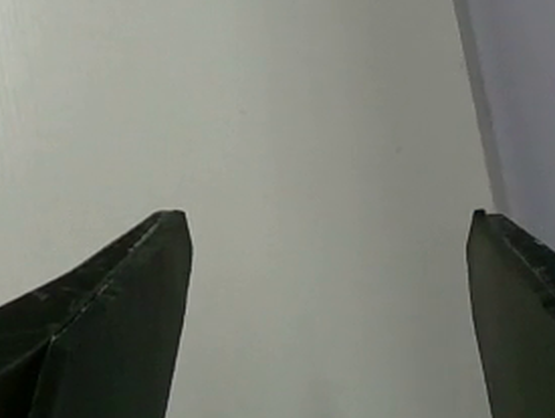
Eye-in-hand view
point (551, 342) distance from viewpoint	3.6 inches.
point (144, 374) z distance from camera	4.8 inches.
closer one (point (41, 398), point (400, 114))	Point (41, 398).
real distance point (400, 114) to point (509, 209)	5.4 inches.
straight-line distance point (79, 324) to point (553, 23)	22.1 inches.
